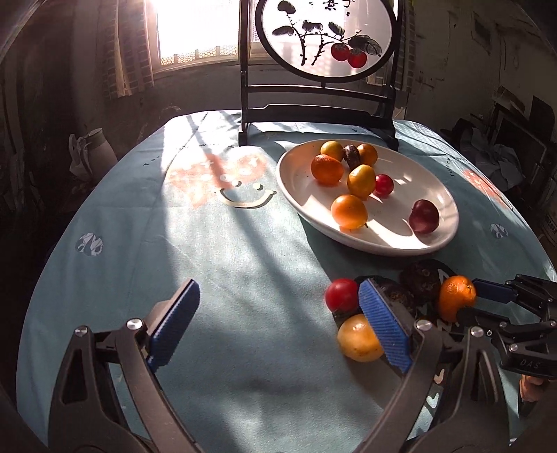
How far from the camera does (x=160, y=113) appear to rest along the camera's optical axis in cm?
82.1

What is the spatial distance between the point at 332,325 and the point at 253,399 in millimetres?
84

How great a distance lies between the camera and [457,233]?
225mm

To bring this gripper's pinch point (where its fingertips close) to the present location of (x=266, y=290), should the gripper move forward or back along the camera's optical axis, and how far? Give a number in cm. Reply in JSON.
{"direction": "forward", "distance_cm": 4.2}

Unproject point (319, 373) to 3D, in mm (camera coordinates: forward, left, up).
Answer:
(123, -29, -109)

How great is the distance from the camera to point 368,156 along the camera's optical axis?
12.06 inches

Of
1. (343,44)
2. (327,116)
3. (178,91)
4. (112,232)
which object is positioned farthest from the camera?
(178,91)

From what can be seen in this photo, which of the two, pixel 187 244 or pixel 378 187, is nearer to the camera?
pixel 187 244

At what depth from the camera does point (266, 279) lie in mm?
180

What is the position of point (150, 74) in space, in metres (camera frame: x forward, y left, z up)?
(0.703, 0.610, 0.696)

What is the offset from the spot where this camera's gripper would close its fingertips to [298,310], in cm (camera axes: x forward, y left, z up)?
(3.0, -1.6, -3.7)

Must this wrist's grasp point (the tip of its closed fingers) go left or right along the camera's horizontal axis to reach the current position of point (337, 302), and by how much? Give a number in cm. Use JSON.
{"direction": "right", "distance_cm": 4.5}

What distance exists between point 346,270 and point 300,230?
0.215 ft

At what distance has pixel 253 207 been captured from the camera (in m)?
0.251

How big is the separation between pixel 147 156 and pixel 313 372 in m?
0.413

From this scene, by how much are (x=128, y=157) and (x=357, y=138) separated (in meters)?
0.491

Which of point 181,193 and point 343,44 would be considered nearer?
point 181,193

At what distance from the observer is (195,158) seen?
0.323 m

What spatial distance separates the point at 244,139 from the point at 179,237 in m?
0.258

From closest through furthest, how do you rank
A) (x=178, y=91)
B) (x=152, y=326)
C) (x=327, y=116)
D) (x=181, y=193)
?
(x=152, y=326), (x=181, y=193), (x=327, y=116), (x=178, y=91)

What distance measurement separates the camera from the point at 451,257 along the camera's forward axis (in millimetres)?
196

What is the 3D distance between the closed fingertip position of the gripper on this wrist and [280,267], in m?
0.061

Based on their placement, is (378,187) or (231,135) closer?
(378,187)

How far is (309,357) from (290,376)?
0.021 meters

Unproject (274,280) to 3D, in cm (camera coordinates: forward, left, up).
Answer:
(18.1, 0.4, -5.1)

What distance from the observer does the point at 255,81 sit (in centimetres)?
87.2

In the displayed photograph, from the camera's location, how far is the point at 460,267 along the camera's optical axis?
0.185m
